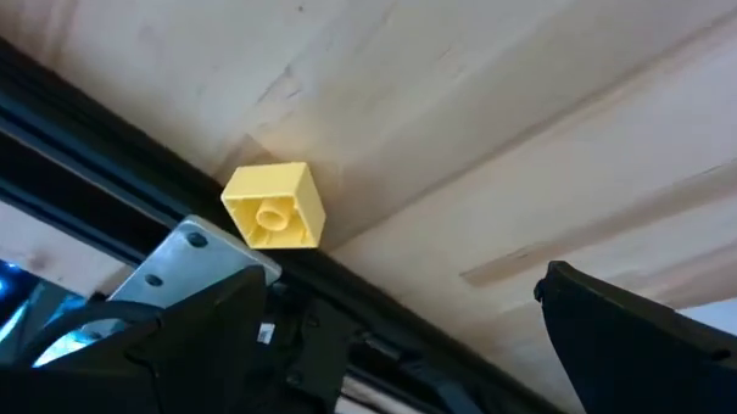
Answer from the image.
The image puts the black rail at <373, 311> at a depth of 21.4 cm.
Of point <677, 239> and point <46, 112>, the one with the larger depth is point <677, 239>.
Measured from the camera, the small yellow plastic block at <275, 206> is 15.7 cm away.
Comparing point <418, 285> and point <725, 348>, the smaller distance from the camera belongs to point <725, 348>.
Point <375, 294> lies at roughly 22.2 cm from the camera.
